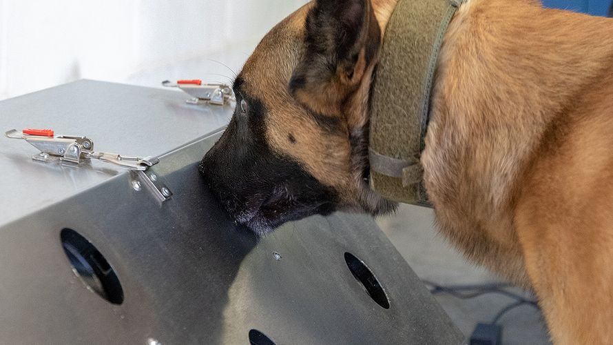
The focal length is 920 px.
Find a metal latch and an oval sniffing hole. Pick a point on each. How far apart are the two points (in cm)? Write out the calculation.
Metal latch: at (76, 150), depth ≈ 86.3 cm
Oval sniffing hole: at (91, 266), depth ≈ 80.1 cm
Difference across the image ≈ 10.7 cm
Depth difference = 86.3 - 80.1 = 6.2 cm
Total distance = √(difference across the image² + depth difference²) = √(10.7² + 6.2²) = 12.4 cm
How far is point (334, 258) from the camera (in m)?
1.003
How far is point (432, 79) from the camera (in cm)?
84.3
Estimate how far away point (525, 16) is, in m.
0.867
